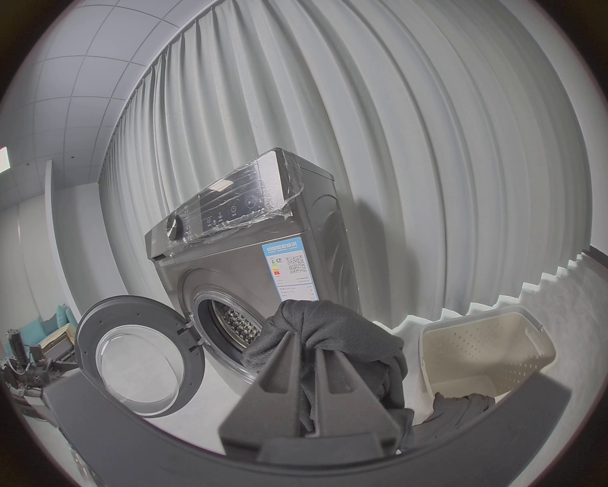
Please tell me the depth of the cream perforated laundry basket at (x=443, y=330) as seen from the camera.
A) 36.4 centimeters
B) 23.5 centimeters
A) 36.4 centimeters
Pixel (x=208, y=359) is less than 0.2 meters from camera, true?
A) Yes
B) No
B) No
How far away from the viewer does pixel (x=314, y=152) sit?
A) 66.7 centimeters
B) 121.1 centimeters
A) 66.7 centimeters
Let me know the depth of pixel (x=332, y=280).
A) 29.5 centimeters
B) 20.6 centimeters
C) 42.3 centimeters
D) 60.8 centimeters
A) 29.5 centimeters
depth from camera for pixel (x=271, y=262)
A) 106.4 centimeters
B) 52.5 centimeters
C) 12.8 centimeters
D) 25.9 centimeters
D) 25.9 centimeters
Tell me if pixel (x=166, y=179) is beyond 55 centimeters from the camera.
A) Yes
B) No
A) Yes
